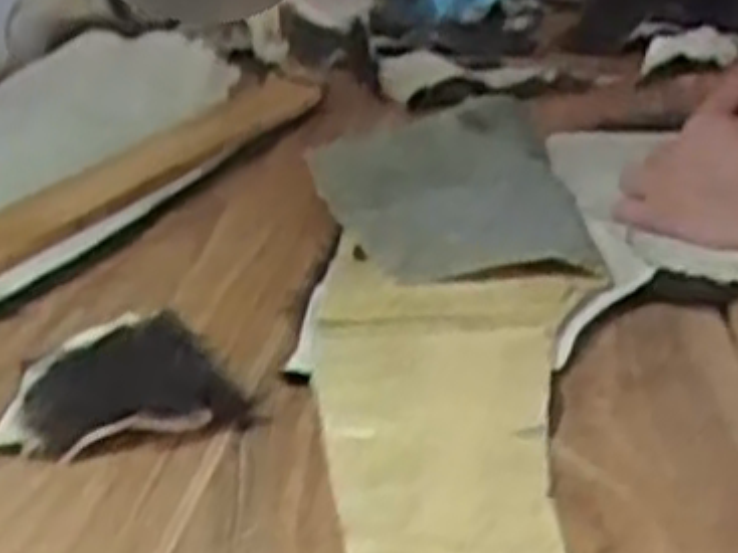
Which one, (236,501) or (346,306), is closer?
(236,501)

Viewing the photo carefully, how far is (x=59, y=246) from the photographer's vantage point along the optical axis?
2.679 feet

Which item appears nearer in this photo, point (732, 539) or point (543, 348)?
point (732, 539)

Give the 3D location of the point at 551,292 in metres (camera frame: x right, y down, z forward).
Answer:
(0.090, 0.008, 0.685)

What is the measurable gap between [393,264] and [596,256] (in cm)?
10.8

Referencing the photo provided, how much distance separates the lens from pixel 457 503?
0.53 meters

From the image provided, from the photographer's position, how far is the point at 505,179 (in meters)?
0.84

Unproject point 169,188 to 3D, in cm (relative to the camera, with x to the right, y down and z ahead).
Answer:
(-12.3, -5.5, 88.1)

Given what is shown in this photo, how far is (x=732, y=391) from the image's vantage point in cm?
60.8

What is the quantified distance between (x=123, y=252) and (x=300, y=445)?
0.882 feet

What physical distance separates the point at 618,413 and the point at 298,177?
0.37 m

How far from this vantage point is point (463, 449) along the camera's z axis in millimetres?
569

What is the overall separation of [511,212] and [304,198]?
145 millimetres

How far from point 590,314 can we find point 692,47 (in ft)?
2.07

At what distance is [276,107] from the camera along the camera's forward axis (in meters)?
1.10

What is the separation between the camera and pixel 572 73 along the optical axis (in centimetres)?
114.9

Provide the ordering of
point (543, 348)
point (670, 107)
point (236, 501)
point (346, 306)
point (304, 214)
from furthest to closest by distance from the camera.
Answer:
point (670, 107), point (304, 214), point (346, 306), point (543, 348), point (236, 501)

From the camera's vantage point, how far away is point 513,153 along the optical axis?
2.883 feet

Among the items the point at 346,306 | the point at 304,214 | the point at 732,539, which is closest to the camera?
the point at 732,539

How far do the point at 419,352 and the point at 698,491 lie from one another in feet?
0.55

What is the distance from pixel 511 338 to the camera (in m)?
0.66

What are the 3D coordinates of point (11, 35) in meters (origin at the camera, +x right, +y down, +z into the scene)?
(-0.289, -0.195, 1.158)

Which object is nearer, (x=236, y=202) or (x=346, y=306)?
(x=346, y=306)
